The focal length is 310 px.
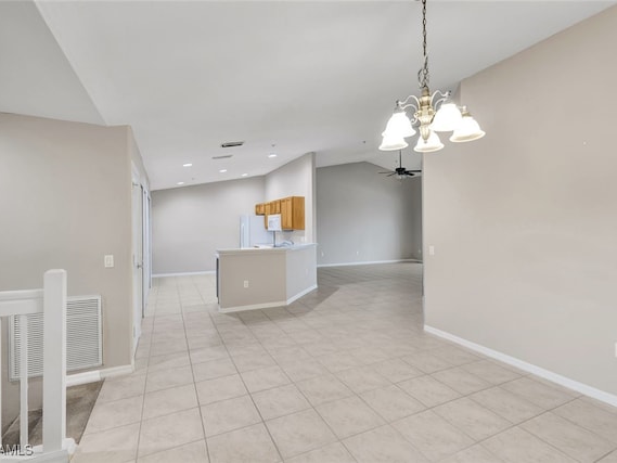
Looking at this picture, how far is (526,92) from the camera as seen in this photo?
2.87 metres

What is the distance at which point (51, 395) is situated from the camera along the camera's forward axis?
172cm

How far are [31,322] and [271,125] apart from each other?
3.39 metres

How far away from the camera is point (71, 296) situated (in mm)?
2952

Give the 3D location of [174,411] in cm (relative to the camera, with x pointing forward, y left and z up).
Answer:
(234, 101, -135)

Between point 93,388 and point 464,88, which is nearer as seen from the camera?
point 93,388

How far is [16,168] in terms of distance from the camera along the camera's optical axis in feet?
9.15

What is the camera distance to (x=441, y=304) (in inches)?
150

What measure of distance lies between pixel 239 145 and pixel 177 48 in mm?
3128

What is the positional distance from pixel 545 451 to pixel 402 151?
778cm

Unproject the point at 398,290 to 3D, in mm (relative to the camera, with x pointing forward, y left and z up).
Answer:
(6684, -1907, -1245)

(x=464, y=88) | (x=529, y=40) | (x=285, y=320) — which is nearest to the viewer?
(x=529, y=40)

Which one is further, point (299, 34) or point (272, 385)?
point (272, 385)

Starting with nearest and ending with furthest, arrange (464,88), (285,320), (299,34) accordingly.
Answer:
(299,34)
(464,88)
(285,320)

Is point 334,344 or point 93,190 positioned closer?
point 93,190

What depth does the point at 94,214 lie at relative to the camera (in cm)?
303

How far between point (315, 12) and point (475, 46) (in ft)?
5.23

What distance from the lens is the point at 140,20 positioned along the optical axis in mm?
1787

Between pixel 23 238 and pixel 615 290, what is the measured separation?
16.0ft

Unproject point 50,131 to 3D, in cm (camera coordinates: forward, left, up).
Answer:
(288, 239, 92)

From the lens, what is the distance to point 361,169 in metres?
10.8

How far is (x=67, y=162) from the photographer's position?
116 inches

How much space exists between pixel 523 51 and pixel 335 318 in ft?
12.4
